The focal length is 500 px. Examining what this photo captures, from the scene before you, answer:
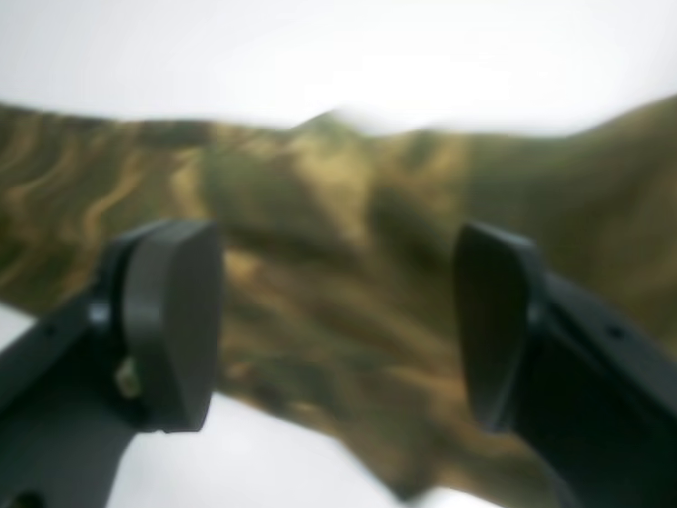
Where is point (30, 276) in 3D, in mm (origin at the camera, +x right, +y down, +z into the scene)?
(-227, 17, 363)

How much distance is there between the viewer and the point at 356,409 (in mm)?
248

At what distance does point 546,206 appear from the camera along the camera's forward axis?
234 millimetres

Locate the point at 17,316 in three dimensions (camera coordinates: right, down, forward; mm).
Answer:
(-236, 46, 361)

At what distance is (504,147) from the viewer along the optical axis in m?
0.247

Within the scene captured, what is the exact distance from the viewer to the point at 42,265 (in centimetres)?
35.9

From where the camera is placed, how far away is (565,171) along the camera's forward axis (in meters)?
0.233

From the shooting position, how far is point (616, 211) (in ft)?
0.732

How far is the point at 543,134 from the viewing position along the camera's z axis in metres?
0.241

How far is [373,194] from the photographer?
259 millimetres

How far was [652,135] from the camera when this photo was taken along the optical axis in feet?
0.728
